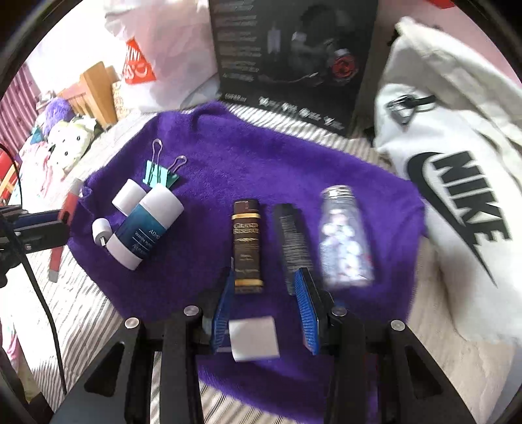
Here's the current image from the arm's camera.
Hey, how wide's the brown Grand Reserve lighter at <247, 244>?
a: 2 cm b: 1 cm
a
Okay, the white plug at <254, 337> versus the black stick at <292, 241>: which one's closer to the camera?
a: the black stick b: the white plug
b
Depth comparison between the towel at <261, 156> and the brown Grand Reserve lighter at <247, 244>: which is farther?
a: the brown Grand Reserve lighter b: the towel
b
